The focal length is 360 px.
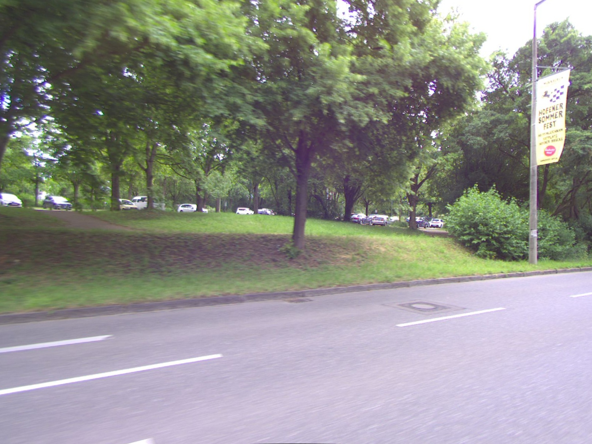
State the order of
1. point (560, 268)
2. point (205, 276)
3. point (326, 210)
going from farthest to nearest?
point (326, 210) > point (560, 268) > point (205, 276)

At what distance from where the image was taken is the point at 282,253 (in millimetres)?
12428

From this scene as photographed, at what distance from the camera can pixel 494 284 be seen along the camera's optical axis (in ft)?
34.1

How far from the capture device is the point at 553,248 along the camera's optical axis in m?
18.3

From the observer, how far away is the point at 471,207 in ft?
58.7

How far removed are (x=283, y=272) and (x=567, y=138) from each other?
16.5m

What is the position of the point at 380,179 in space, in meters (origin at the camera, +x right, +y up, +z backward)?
(3.58, 1.73, -15.35)

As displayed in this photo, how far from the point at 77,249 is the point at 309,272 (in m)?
6.44

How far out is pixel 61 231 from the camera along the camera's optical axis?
430 inches

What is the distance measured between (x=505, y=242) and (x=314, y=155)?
33.5 ft

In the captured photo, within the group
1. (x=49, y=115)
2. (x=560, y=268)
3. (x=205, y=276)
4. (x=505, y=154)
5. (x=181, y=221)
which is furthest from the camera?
(x=505, y=154)

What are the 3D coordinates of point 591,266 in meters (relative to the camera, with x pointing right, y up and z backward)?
(13.51, -1.94, -16.58)

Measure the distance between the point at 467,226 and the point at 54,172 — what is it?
228 feet

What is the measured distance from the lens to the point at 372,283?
9877 millimetres

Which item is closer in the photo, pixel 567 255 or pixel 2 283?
pixel 2 283

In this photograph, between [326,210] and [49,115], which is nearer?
[49,115]

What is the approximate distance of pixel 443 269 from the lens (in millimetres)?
11822

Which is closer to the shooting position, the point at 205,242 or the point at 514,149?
the point at 205,242

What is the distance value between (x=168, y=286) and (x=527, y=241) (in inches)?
588

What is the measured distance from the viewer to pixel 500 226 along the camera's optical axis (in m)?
17.3

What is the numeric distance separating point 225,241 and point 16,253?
5846 mm

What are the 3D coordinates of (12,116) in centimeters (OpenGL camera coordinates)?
(-611, 219, -790)

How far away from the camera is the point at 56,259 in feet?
30.7
